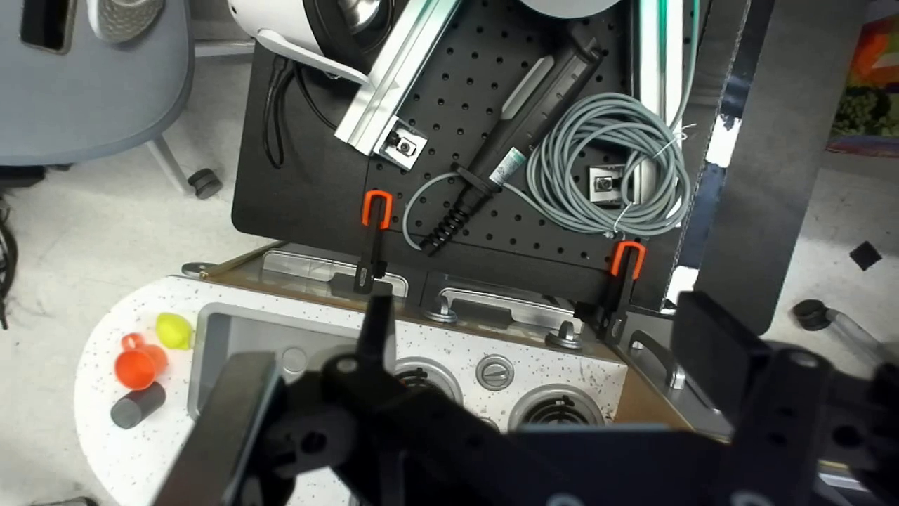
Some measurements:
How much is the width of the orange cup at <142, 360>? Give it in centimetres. 5.4 centimetres
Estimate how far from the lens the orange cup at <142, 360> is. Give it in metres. 0.708 metres
